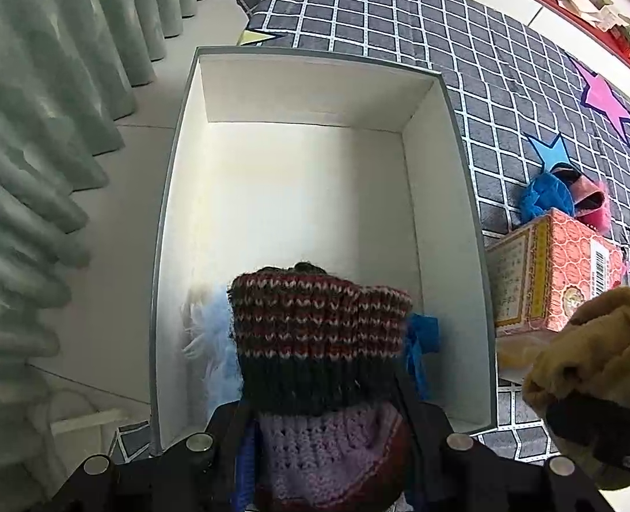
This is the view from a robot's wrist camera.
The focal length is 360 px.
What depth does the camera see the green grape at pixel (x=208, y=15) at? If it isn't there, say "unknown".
unknown
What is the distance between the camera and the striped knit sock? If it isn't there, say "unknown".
About 3.3 in.
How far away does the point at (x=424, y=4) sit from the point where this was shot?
It's 17.2 in away.
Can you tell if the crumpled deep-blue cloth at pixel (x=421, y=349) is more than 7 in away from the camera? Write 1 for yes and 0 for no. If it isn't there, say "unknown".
1
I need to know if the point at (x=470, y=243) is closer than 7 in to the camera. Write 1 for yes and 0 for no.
0
